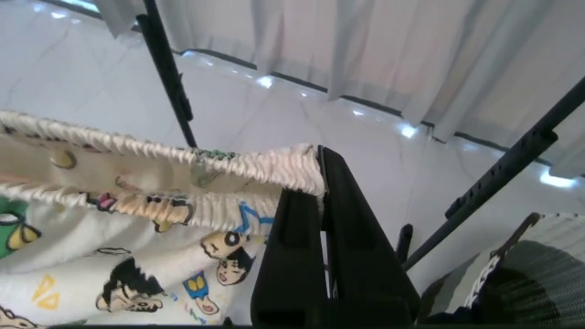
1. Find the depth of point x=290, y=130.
About 139.6 cm from the camera.
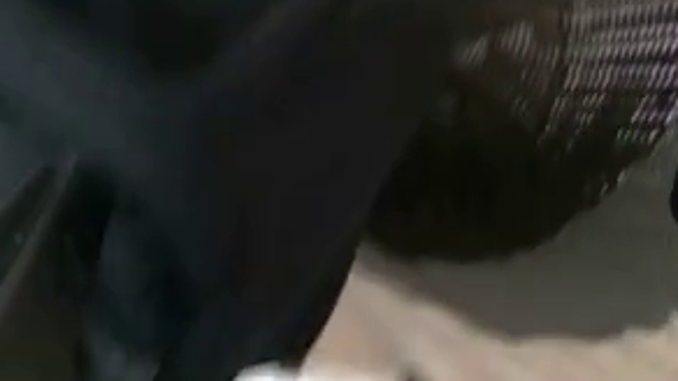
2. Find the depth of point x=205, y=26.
About 14.0 cm from the camera.
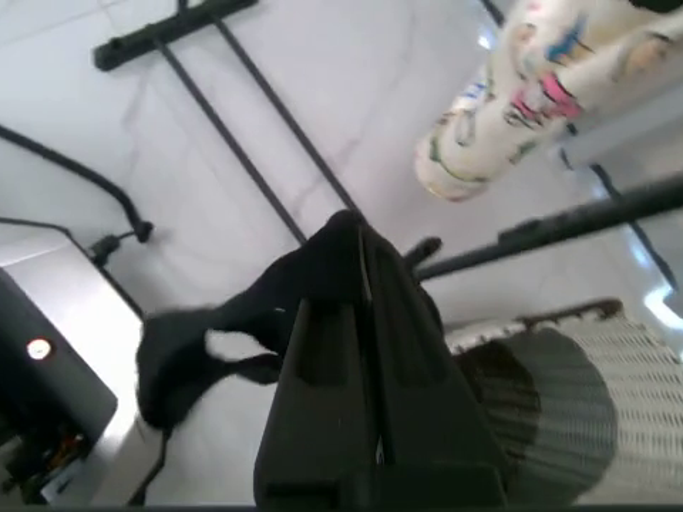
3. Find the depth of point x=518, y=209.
About 121.6 cm from the camera.
